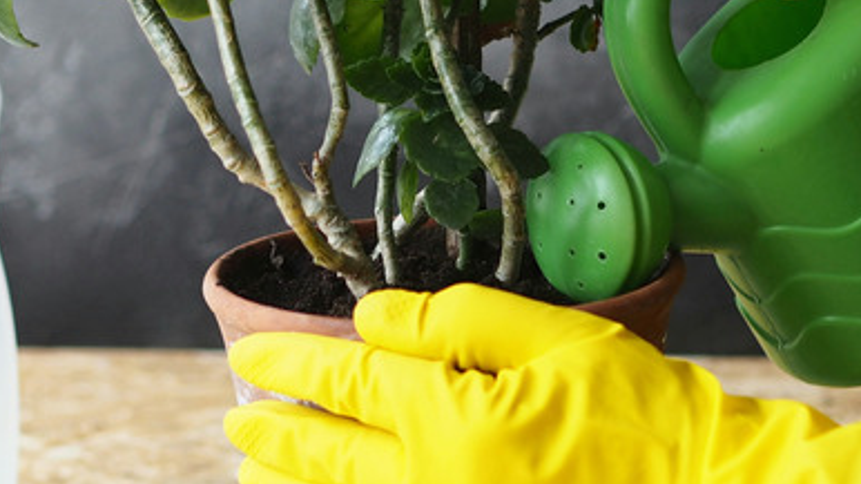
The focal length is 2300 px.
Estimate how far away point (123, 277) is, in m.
1.304
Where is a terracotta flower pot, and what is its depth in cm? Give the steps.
Position in the image: (279, 320)
Edges: (208, 302), (672, 302)
Apparent size = 672 - 208 = 464 px
Real size ≈ 17.0 cm
Depth = focal length * real size / apparent size = 2300 * 17.0 / 464 = 84.3 cm
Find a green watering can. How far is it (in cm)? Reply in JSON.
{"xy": [804, 152], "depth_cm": 82.8}
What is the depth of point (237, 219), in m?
1.302
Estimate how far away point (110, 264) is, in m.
1.303
